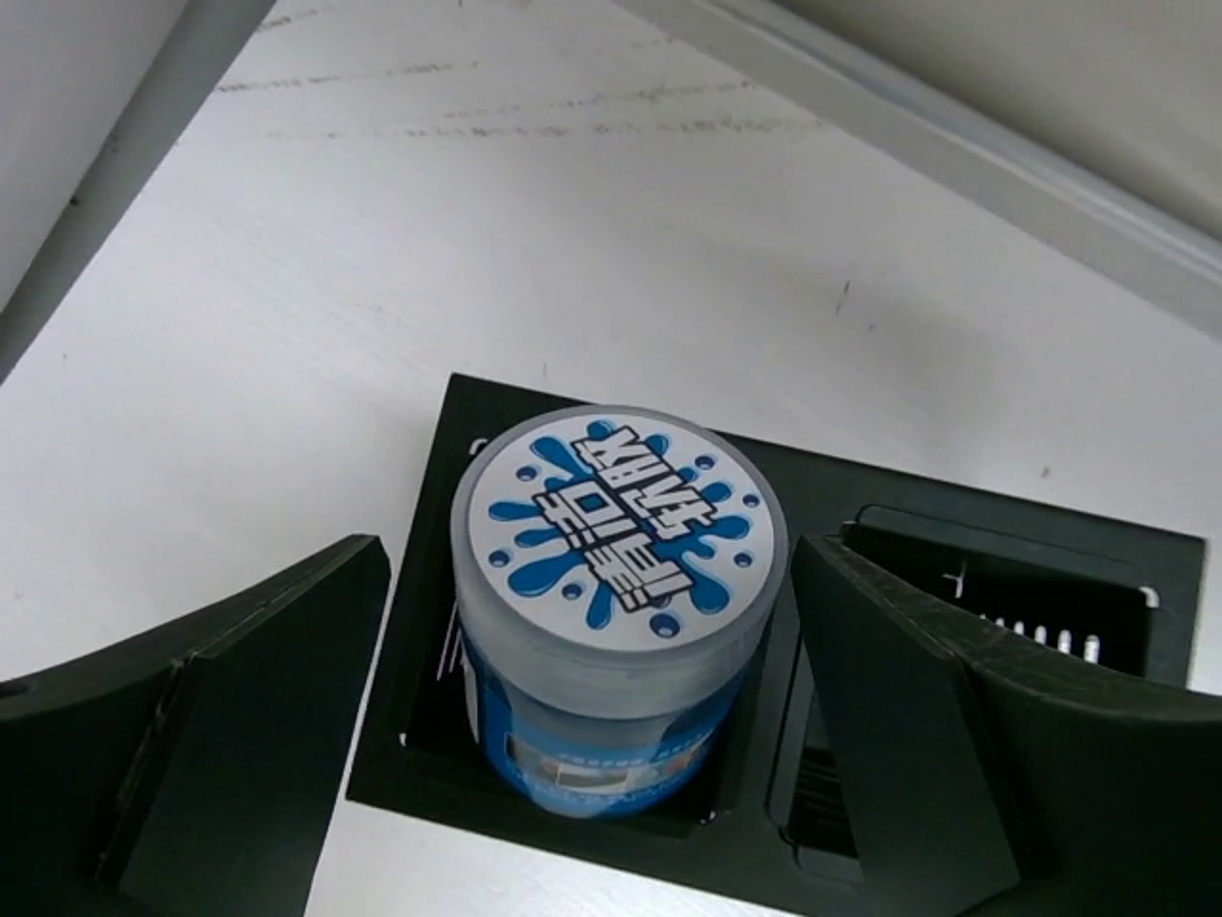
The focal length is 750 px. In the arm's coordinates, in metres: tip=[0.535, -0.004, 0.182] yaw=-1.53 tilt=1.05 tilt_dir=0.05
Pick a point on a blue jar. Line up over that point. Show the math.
Blue jar: at (615, 612)
Spot straight below the gripper: (587, 550)
Offset right in the picture ≈ 0.006 m
Offset up in the picture ≈ -0.012 m
Picture right, in the arm's axes = (cos(yaw), sin(yaw)) = (cos(-1.53), sin(-1.53)) = (0.041, -0.999)
Picture up, in the arm's axes = (-sin(yaw), cos(yaw)) = (0.999, 0.041)
Move = offset right × picture right + offset up × picture up = 0.006 × (0.041, -0.999) + (-0.012) × (0.999, 0.041) = (-0.012, -0.006) m
Target = tip + move = (0.535, -0.004) + (-0.012, -0.006) = (0.523, -0.010) m
Distance to move = √((-0.012)² + (-0.006)²) = 0.013 m
Lined up before the move (within 0.02 m)? 0.013 < 0.02, so yes
